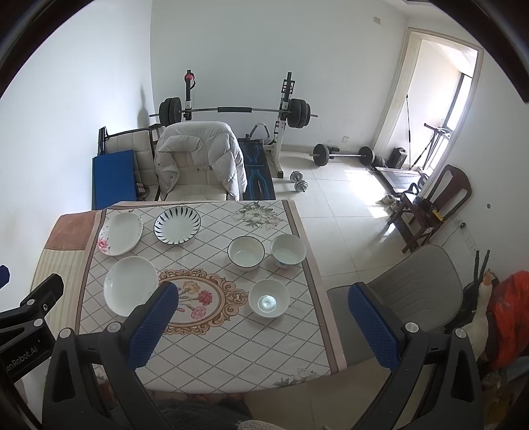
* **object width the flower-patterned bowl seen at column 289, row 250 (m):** 0.124
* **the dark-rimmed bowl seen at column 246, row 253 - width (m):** 0.121
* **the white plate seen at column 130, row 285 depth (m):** 0.550
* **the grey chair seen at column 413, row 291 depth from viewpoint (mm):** 708
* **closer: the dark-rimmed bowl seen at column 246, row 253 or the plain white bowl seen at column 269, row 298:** plain white bowl
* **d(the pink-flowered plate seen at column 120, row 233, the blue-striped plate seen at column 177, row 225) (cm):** 25.3
